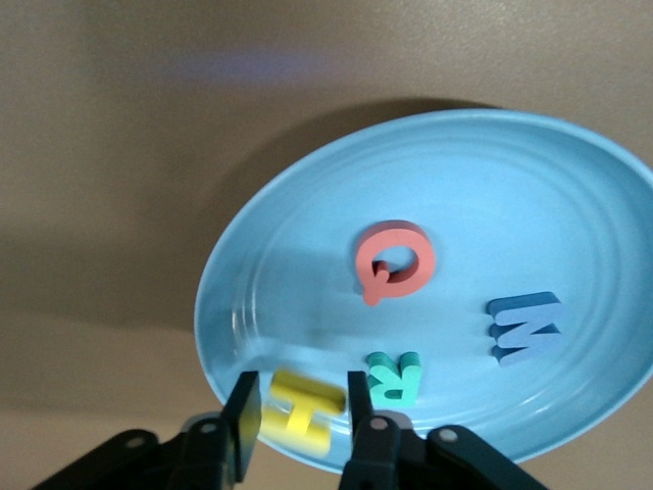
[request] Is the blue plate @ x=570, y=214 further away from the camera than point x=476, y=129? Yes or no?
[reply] yes
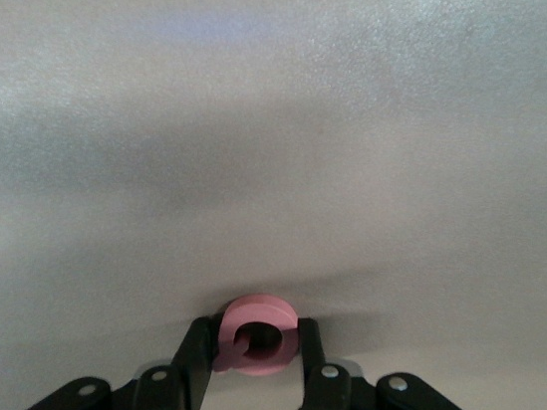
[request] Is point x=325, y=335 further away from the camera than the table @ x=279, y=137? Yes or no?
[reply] yes
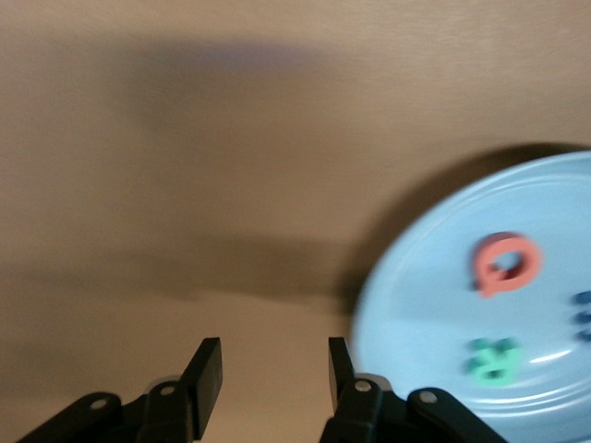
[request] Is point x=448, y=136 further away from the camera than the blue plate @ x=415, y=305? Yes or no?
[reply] no
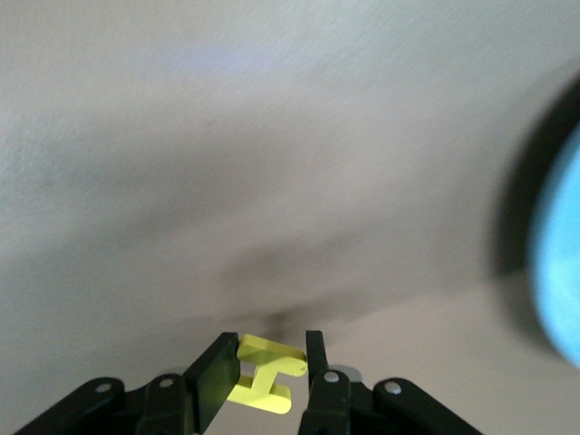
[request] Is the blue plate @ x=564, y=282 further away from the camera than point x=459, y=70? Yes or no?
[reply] yes
